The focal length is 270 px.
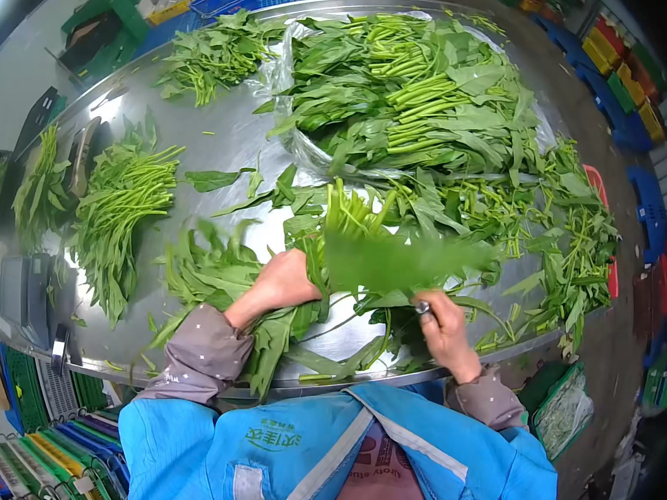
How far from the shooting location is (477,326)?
0.452m

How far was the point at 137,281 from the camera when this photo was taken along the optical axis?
0.485 meters

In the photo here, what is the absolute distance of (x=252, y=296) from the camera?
30.6cm

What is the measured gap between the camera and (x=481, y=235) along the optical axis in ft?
1.423

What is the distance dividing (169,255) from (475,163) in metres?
0.594

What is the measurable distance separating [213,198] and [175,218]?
98 millimetres

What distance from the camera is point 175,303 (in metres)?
0.479

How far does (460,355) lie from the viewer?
297mm

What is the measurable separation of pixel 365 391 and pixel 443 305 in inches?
5.75

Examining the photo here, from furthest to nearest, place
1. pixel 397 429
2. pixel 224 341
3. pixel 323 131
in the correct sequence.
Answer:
1. pixel 323 131
2. pixel 224 341
3. pixel 397 429

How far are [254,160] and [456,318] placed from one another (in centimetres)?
47.9

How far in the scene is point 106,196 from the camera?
17.34 inches

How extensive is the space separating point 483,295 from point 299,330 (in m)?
0.365

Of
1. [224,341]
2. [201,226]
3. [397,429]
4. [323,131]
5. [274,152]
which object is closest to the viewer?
[397,429]

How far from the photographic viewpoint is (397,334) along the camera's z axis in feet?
1.473

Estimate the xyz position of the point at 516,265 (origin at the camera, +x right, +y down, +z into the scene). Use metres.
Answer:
(0.395, 0.029, 0.469)

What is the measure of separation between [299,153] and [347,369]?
399 mm

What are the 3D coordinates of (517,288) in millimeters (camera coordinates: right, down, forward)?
(393, 76, 461)

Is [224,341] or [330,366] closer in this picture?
[224,341]

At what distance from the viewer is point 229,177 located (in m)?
0.516

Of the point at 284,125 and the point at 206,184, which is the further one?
the point at 206,184

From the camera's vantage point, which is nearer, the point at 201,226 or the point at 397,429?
the point at 397,429

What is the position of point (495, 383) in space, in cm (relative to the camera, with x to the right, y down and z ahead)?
(22.1, 17.0, 27.0)
